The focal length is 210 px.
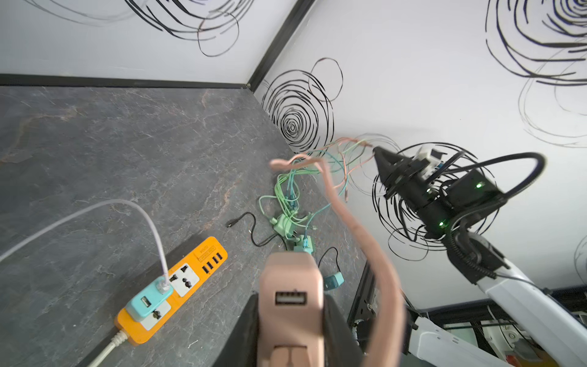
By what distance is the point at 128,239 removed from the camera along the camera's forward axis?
1.029 ft

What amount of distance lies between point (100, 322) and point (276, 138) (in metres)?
0.577

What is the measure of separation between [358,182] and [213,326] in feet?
1.856

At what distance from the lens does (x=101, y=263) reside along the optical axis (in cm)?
28.3

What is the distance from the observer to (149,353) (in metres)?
0.272

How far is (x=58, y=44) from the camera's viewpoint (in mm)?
347

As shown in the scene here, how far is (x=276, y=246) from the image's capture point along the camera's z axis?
489 millimetres

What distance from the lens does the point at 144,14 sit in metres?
0.393

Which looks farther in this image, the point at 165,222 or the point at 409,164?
the point at 409,164

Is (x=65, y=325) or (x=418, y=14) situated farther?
(x=418, y=14)

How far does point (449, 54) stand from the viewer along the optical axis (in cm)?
49.8

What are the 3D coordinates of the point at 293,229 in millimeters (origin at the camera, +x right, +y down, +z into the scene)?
(5, 107, 546)

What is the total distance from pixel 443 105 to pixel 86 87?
79.0 cm

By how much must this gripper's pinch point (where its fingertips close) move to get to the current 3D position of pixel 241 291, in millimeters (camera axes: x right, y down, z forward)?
(-95, 133, 293)

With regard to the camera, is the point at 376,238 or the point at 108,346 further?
the point at 376,238

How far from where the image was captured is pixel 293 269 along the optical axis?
78mm

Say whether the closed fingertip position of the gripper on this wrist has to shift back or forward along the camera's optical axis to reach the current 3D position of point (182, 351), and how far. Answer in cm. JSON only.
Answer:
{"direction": "forward", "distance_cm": 20.1}

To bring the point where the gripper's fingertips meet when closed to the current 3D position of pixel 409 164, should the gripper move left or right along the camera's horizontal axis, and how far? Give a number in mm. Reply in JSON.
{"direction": "right", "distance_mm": 237}

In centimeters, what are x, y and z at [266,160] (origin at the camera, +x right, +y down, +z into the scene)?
(-7.5, -7.4, 61.4)

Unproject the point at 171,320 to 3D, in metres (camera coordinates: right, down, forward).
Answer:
(-0.178, 0.184, 0.302)

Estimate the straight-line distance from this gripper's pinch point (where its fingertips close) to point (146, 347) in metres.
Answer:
0.302

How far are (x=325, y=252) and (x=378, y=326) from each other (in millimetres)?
537

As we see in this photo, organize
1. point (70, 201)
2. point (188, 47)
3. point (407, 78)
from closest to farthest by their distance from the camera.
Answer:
point (70, 201)
point (188, 47)
point (407, 78)

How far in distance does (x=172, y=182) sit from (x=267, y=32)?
1.712 ft

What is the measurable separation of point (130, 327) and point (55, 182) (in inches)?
8.69

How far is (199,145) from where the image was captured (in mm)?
482

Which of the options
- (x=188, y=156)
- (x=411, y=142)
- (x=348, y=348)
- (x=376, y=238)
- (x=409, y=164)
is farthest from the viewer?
(x=376, y=238)
